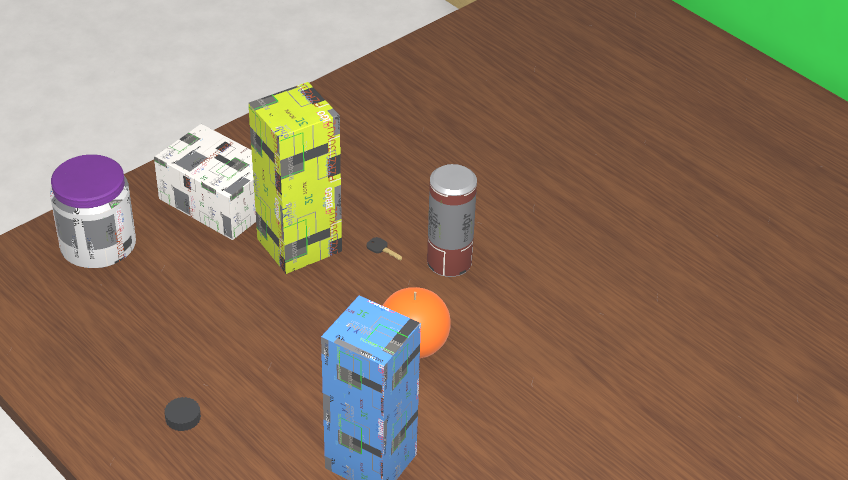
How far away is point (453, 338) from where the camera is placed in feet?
5.69

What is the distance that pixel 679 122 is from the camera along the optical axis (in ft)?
6.67

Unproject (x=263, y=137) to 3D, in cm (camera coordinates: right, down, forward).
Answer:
(-17.7, -11.3, 170.6)

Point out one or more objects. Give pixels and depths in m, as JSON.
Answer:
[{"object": "box", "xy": [370, 392], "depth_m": 1.471}, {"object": "can", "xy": [451, 220], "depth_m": 1.743}]

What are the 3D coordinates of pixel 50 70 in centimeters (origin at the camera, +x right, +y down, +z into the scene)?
(-87.1, -39.5, 360.0)

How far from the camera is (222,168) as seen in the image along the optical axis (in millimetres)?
1837

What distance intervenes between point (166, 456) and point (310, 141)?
374 mm

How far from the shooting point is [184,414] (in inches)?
64.07

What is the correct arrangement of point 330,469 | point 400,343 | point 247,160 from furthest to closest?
point 247,160 > point 330,469 > point 400,343

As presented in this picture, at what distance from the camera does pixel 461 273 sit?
180.4cm

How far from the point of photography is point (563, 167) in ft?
6.43

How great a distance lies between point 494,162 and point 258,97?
1.66m

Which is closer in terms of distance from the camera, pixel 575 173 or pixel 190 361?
pixel 190 361

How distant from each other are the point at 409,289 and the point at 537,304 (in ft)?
0.56

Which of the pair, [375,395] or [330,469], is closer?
[375,395]

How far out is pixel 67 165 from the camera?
1772 millimetres

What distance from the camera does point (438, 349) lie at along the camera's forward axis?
1.70m

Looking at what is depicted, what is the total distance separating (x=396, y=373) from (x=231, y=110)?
211.8cm
